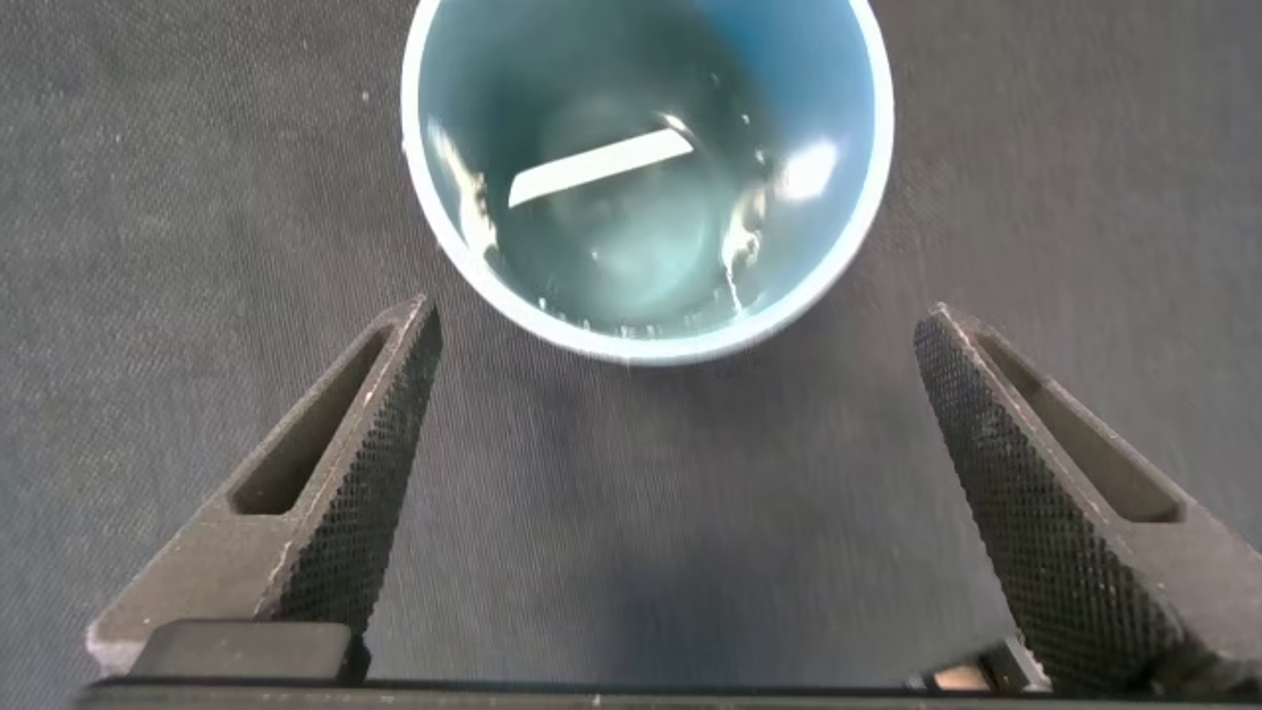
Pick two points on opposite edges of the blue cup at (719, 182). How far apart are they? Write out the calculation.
True span: about 6.7 cm
Opposite edges: (415, 182), (884, 182)
Apparent span = 884 - 415 = 469 px
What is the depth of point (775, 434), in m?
0.193
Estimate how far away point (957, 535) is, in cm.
19.7
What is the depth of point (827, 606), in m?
0.196
